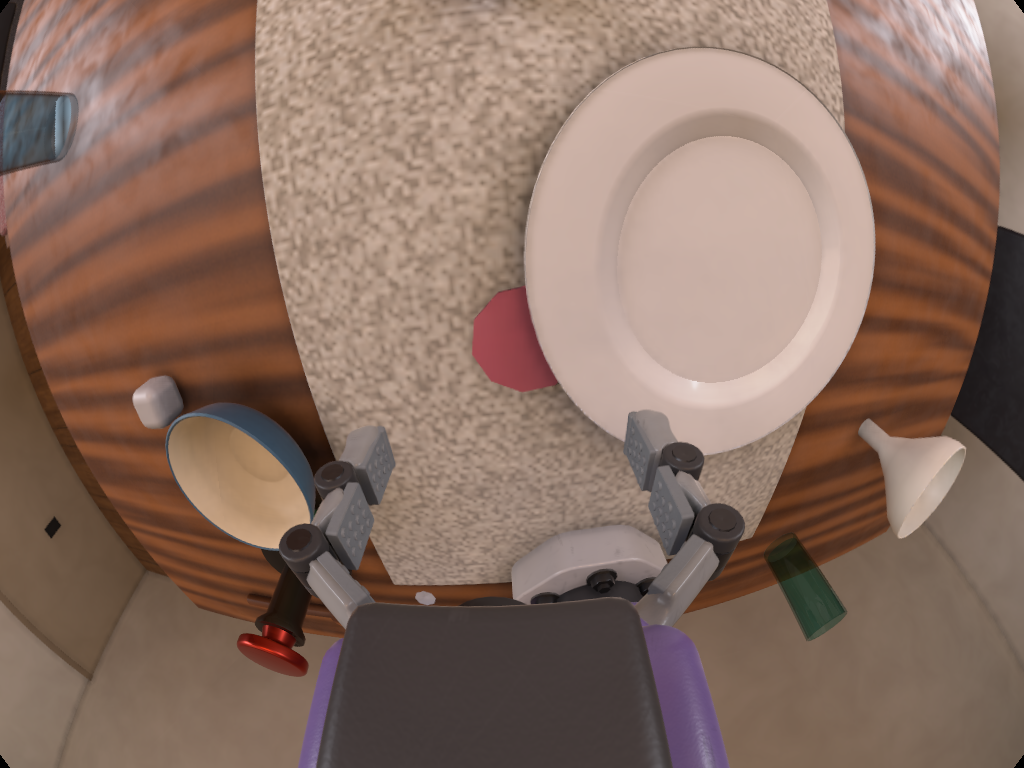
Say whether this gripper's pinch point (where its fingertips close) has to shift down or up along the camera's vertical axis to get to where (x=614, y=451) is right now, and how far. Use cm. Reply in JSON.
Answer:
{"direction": "down", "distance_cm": 2.9}

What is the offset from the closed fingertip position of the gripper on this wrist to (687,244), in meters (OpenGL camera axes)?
(0.100, 0.097, -0.060)

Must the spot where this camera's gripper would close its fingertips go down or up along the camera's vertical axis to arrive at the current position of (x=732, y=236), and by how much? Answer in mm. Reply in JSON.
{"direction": "up", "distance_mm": 105}

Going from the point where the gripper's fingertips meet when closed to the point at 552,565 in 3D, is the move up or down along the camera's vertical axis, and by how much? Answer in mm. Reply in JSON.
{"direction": "down", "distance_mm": 125}

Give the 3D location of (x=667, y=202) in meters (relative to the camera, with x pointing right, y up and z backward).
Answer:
(0.084, 0.098, -0.178)

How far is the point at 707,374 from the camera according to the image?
0.228m

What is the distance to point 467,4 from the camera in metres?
0.126

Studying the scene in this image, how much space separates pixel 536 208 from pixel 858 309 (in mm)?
249

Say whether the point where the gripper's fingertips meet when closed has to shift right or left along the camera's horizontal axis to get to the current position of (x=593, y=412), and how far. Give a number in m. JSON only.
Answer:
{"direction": "right", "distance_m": 0.050}

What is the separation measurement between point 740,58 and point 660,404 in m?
0.215

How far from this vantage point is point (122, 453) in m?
0.255

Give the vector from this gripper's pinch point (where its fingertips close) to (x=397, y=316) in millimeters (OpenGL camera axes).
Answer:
(-63, 57, -77)

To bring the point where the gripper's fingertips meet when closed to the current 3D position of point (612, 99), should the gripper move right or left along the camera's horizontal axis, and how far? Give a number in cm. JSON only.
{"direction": "right", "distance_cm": 5.0}

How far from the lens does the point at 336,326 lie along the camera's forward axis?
20.6 centimetres

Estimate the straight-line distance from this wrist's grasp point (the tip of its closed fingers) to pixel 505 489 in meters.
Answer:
0.153

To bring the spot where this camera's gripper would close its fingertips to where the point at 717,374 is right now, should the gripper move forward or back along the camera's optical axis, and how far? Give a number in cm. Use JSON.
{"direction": "forward", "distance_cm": 10.0}

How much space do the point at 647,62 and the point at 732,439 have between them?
244mm

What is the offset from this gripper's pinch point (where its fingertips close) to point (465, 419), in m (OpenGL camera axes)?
(-0.028, -0.004, -0.111)

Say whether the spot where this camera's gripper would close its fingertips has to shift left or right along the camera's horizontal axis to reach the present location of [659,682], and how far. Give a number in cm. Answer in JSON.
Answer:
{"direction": "right", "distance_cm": 2.3}

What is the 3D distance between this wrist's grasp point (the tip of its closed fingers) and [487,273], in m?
0.105
